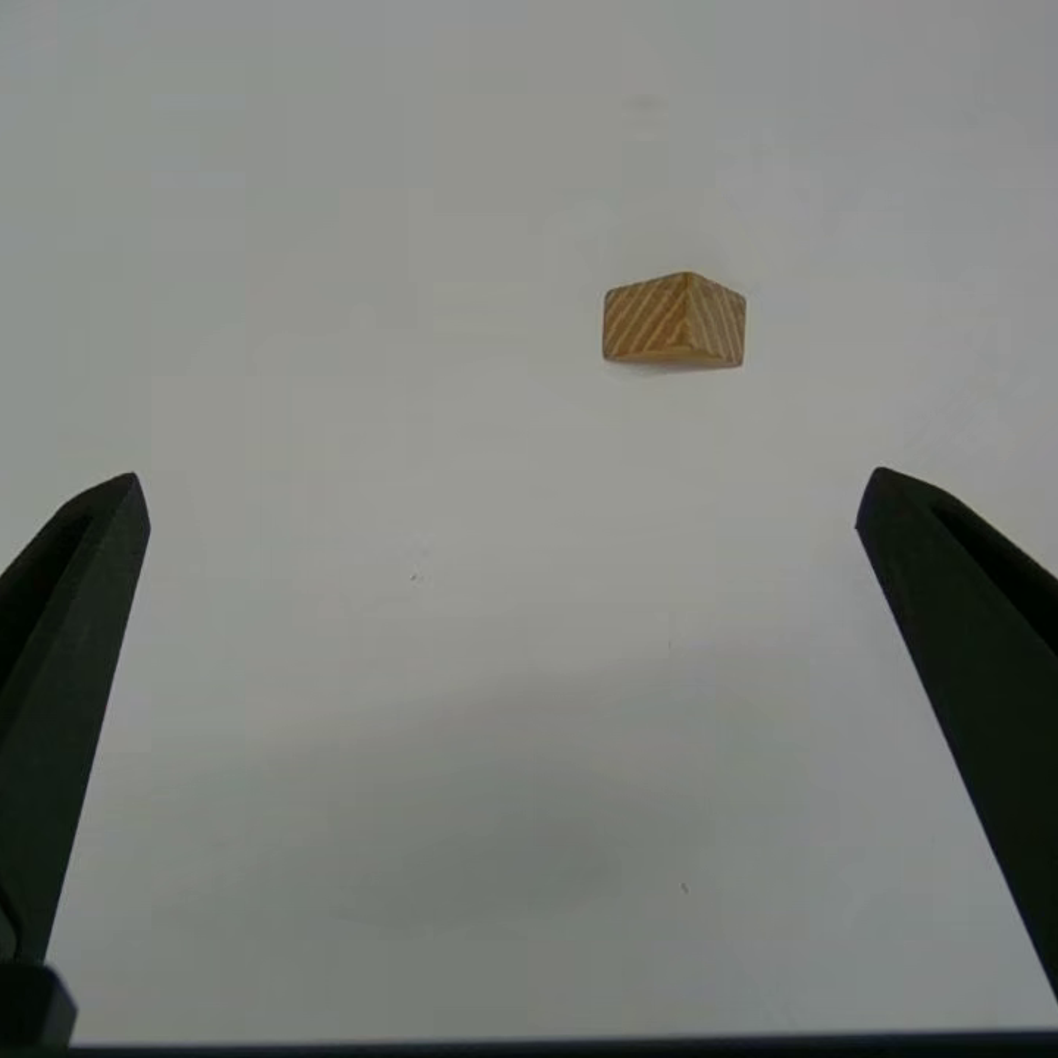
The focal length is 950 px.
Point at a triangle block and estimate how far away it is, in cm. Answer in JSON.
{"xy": [673, 319], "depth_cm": 31.3}
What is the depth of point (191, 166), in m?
0.353
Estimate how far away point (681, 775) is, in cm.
32.2
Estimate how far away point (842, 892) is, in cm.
31.4
